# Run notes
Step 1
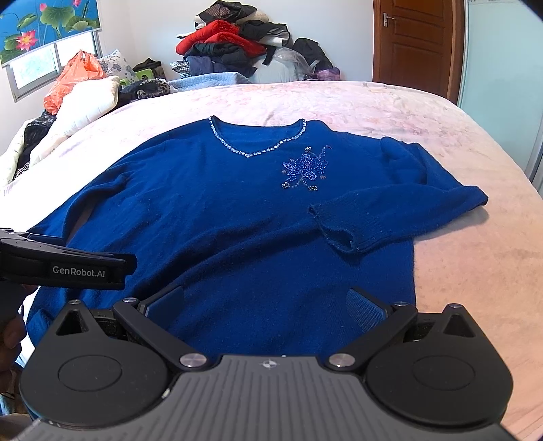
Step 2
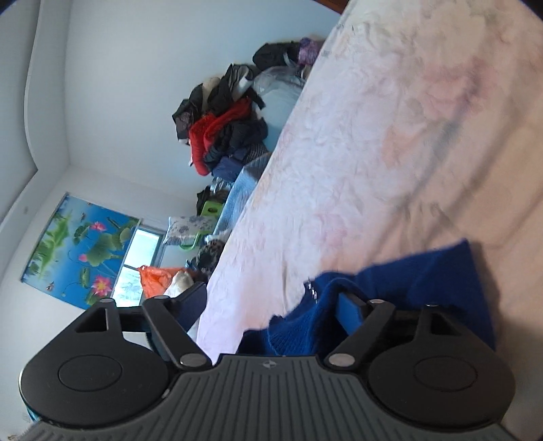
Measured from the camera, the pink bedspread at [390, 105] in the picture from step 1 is 0.511 m away.
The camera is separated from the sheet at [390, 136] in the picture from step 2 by 0.193 m.
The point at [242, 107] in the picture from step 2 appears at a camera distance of 1.631 m.
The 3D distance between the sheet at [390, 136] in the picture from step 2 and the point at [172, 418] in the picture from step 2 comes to 0.233 m.
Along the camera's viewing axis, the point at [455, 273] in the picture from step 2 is 0.104 m out.
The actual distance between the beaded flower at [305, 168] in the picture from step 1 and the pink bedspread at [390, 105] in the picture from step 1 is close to 0.379 m.
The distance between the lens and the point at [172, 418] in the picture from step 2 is 0.036 m.
